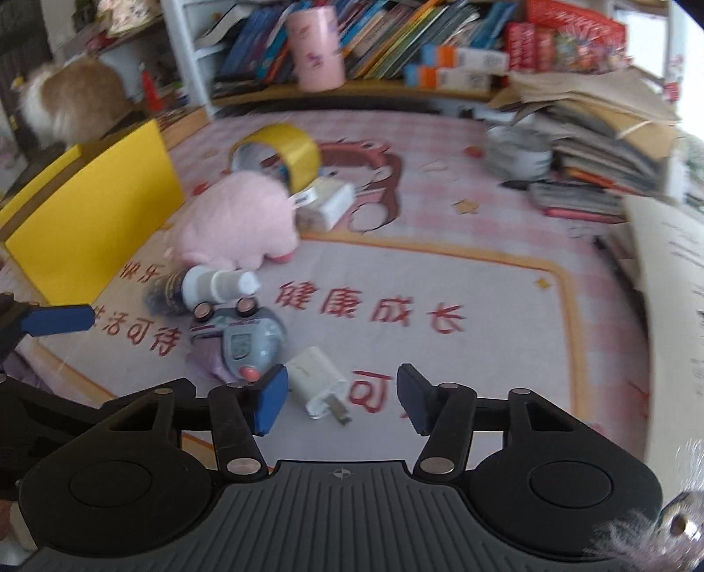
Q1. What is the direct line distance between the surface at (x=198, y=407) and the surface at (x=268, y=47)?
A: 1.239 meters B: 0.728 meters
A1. B

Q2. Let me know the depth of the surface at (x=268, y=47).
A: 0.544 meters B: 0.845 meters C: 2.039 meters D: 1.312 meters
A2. A

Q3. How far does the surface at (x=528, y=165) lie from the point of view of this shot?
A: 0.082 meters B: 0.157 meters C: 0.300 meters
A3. C

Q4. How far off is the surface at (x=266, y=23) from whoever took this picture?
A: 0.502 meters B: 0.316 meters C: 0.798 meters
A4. A

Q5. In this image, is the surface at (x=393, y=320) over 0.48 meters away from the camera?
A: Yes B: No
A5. B

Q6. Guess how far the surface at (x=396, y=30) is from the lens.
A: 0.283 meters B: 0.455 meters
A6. B

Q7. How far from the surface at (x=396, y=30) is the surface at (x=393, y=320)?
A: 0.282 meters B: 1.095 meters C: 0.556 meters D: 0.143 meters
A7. C

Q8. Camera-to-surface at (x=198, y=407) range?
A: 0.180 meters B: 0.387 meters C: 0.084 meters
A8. C

